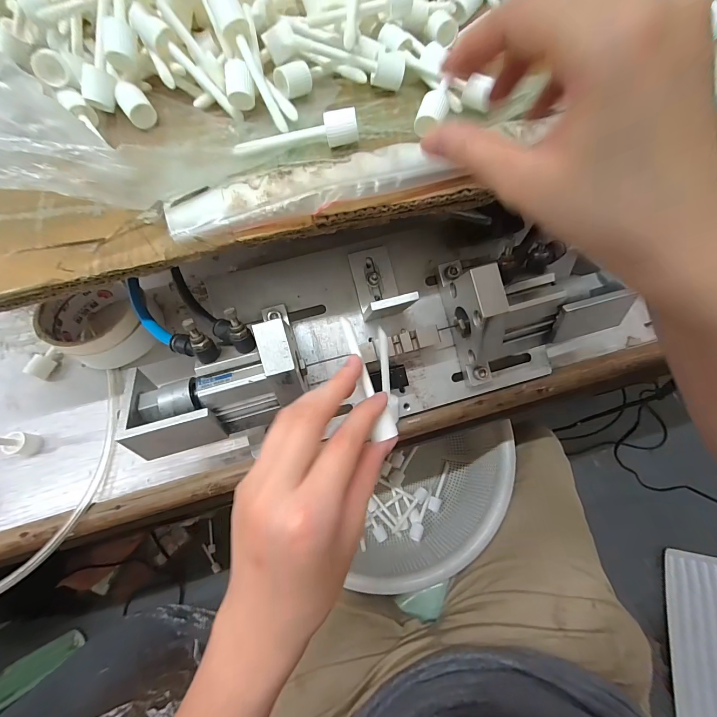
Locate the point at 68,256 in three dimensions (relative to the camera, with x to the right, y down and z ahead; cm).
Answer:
(-17.8, -6.3, 20.7)

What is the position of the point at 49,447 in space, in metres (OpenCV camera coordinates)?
(-0.284, 0.082, 0.310)

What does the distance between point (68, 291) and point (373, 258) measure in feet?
0.711

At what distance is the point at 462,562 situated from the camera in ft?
1.358

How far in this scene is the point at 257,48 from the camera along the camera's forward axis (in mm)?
224

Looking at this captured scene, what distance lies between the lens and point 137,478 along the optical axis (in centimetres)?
29.7

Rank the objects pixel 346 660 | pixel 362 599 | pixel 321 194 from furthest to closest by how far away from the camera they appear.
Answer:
pixel 362 599, pixel 346 660, pixel 321 194

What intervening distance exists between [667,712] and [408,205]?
4.199ft

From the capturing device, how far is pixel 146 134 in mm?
239

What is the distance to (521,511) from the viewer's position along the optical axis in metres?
0.427

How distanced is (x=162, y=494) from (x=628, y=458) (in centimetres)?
101.3

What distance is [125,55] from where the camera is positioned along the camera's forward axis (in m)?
0.217

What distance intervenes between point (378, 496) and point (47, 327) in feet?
1.526

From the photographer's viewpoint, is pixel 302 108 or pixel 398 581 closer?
pixel 302 108

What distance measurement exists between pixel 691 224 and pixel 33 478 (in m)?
0.469

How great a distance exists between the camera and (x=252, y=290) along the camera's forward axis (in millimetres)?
291

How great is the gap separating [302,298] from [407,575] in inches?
14.54

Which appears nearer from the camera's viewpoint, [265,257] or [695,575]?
[265,257]

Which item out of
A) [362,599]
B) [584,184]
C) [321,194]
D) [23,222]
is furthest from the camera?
[362,599]

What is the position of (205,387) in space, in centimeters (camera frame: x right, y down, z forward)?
(-10.2, 1.9, 22.5)

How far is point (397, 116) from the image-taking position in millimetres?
238

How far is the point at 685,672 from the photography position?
835 mm

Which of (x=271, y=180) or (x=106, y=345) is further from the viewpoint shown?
(x=106, y=345)
